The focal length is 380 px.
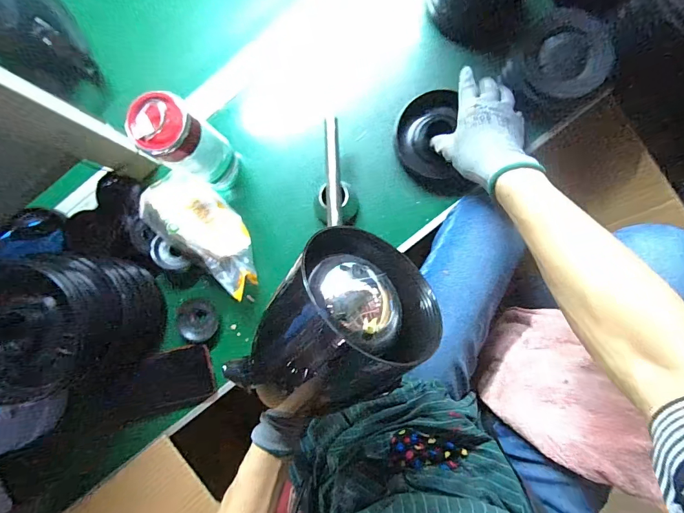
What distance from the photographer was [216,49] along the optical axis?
27.04 inches

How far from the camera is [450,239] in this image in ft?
1.570

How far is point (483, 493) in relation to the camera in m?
0.406

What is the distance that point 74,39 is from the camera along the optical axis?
1.799 ft

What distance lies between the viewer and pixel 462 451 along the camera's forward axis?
428 mm

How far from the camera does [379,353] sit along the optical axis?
31.0 centimetres

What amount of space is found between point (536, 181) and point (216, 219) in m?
0.391

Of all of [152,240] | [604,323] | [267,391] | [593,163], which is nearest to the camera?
[604,323]

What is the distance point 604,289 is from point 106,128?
0.553m

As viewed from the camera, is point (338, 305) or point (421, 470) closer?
point (338, 305)

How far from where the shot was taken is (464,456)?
427 mm

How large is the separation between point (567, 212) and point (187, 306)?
19.03 inches

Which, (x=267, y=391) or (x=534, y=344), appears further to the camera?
(x=534, y=344)

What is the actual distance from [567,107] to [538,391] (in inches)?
14.70

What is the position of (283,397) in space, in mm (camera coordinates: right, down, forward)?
(-58, 139, 373)

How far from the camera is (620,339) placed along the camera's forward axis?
0.944ft

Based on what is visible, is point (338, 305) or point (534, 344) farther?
point (534, 344)

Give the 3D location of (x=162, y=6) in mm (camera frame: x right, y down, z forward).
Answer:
(-296, -412, 623)

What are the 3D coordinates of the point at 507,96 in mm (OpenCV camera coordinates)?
(206, -199, 470)

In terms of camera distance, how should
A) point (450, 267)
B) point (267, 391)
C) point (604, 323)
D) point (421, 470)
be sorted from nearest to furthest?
1. point (604, 323)
2. point (267, 391)
3. point (421, 470)
4. point (450, 267)

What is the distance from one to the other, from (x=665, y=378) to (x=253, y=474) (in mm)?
363

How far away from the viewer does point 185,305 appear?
542 millimetres

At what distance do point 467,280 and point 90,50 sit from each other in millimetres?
636
